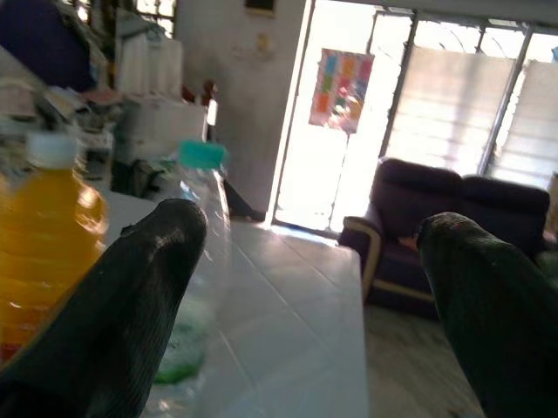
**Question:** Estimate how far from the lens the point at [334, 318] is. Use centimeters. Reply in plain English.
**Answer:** From the viewpoint of this photo, the point at [334, 318] is 44.7 cm away.

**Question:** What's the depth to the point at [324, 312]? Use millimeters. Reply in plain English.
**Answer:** Looking through the camera, the point at [324, 312] is about 458 mm away.

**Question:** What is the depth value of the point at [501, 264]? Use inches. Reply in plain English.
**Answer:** Relative to the camera, the point at [501, 264] sits at a depth of 2.7 in.

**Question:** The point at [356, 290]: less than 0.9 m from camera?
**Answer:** Yes.

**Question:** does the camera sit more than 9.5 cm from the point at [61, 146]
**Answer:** Yes.

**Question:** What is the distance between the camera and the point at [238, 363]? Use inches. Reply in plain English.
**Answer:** From where the picture was taken, the point at [238, 363] is about 13.0 in away.

